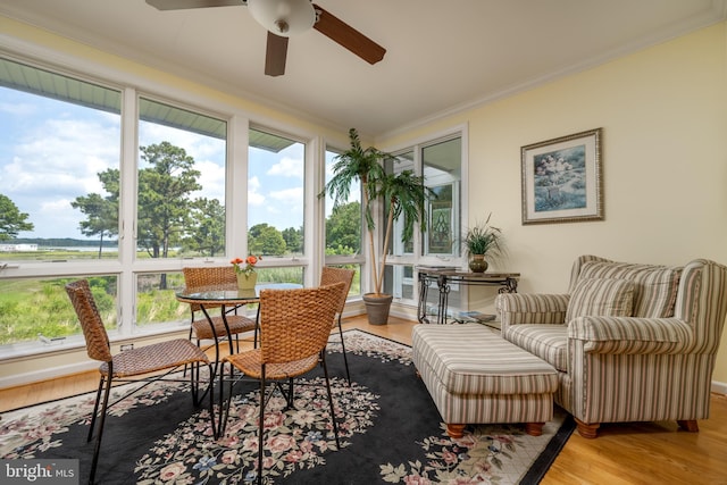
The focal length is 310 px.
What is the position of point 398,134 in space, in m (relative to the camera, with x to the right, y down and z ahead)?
(0.53, -1.65, 4.67)

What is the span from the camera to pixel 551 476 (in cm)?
141

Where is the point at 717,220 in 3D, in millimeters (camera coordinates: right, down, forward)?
(2628, -160, 2270)

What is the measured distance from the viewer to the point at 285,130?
393 cm

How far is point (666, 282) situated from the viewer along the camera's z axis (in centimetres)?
191

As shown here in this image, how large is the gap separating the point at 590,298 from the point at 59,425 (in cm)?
342

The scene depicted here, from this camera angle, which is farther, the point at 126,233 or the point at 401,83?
the point at 401,83

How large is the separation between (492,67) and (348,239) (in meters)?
2.81

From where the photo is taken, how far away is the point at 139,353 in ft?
5.67

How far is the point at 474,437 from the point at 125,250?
10.5 feet

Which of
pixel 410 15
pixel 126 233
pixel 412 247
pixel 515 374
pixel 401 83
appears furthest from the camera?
pixel 412 247

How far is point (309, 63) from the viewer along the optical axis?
2.97m

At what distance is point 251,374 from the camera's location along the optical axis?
144 cm

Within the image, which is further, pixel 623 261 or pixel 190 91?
pixel 190 91

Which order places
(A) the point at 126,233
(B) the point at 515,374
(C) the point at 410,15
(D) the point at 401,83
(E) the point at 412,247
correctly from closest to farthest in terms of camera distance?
(B) the point at 515,374 → (C) the point at 410,15 → (A) the point at 126,233 → (D) the point at 401,83 → (E) the point at 412,247

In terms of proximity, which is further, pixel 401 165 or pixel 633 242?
pixel 401 165

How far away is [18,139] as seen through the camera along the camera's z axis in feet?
7.97

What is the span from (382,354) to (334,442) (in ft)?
4.56

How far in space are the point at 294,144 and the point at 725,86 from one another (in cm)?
410

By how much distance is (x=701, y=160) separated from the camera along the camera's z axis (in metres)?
2.34

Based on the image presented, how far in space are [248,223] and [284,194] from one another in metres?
0.67

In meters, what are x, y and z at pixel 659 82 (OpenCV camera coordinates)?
(2.45, -1.32, 2.53)

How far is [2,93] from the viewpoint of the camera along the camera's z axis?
238cm
